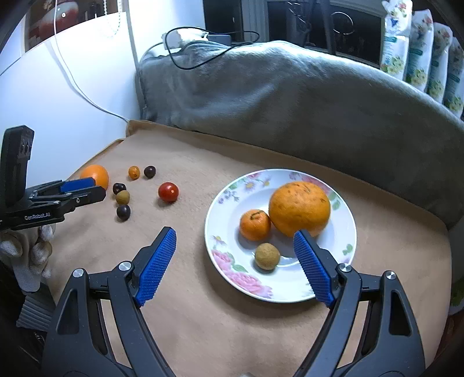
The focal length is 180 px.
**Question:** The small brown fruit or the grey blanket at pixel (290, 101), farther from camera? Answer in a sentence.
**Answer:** Comparing the small brown fruit with the grey blanket, the object at greater depth is the grey blanket.

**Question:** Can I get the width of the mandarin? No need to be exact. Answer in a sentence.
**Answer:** The real width of the mandarin is roughly 4 cm.

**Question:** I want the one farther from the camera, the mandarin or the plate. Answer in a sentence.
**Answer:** Between the mandarin and the plate, the one lying at greater depth is the plate.

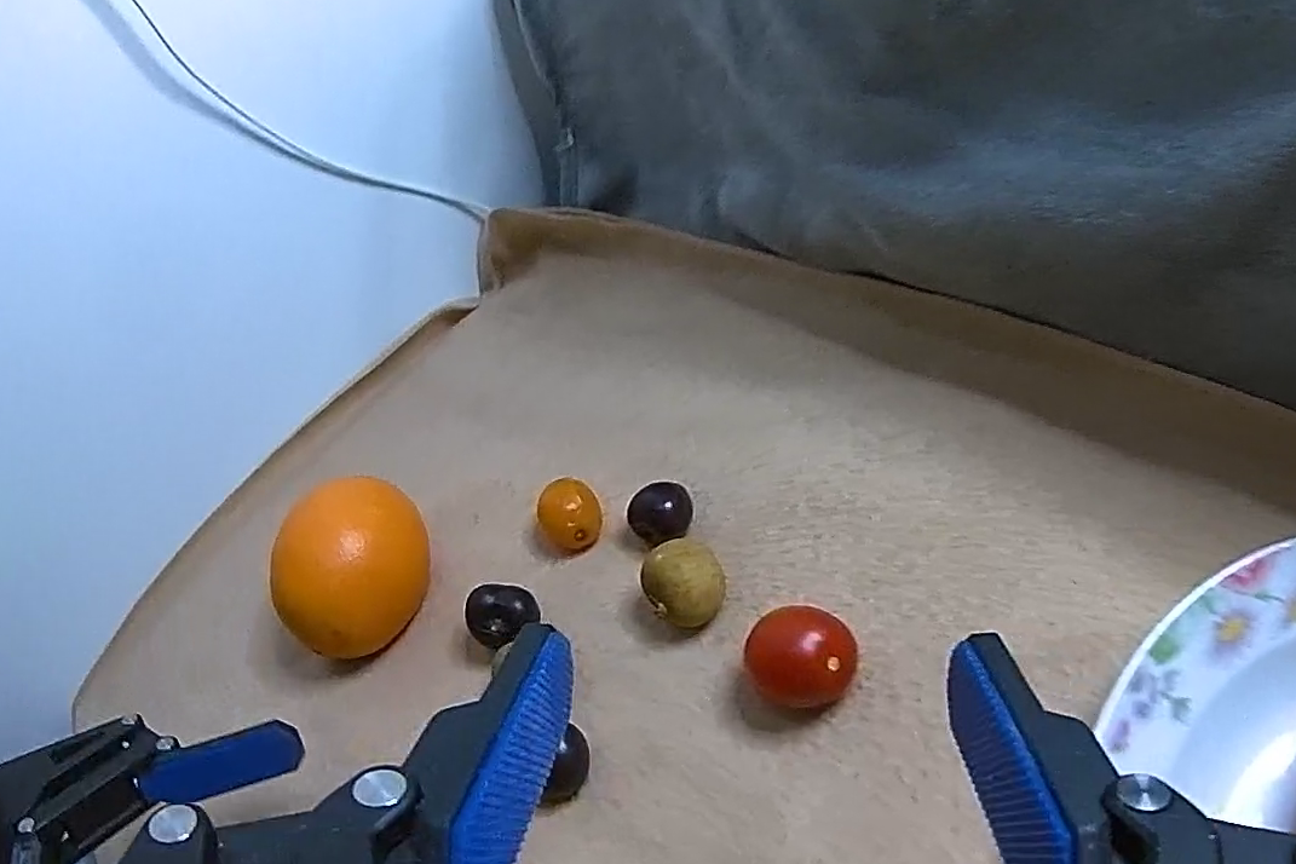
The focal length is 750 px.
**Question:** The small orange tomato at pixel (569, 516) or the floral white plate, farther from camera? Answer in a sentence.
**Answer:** Comparing the small orange tomato at pixel (569, 516) with the floral white plate, the object at greater depth is the small orange tomato.

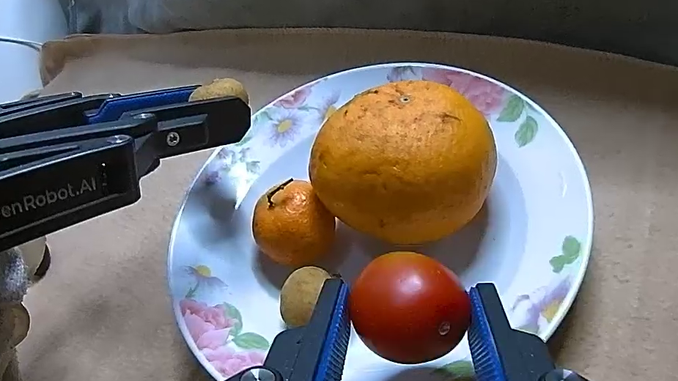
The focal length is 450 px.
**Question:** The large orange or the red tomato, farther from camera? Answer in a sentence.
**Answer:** Comparing the large orange with the red tomato, the object at greater depth is the large orange.

